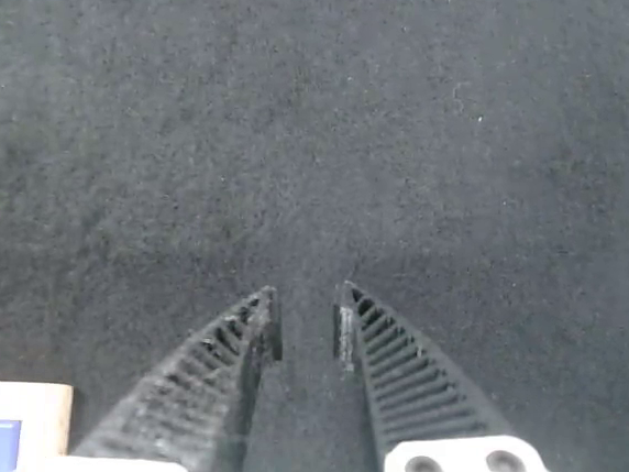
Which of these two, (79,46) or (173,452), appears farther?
(79,46)

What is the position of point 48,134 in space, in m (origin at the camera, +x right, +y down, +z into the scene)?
(-0.089, -0.034, 0.169)

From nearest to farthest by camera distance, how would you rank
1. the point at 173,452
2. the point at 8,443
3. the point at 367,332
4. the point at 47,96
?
the point at 173,452 → the point at 367,332 → the point at 8,443 → the point at 47,96

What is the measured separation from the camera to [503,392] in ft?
0.525

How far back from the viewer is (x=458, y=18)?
181 millimetres

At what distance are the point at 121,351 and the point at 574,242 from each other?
15.3cm

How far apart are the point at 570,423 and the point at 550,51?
0.129m

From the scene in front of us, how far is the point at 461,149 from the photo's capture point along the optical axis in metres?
0.173

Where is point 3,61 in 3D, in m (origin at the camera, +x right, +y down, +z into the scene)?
(-0.106, -0.060, 0.172)

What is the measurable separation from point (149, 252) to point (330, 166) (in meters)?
0.066

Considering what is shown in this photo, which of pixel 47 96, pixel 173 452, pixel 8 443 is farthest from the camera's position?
pixel 47 96

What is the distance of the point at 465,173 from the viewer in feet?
0.562

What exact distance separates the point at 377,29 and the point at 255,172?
0.068 metres

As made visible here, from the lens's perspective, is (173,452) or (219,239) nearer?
(173,452)

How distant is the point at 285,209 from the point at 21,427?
101 mm

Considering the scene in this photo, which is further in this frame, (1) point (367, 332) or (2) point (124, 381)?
(2) point (124, 381)

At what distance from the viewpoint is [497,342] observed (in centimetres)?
16.2

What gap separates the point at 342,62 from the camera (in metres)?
0.176

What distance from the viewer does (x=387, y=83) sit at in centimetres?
17.6

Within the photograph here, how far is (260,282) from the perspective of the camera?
0.162 m

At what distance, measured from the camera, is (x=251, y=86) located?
0.570ft

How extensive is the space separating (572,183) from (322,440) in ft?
0.395

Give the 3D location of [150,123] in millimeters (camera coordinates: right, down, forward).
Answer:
(-56, -38, 170)
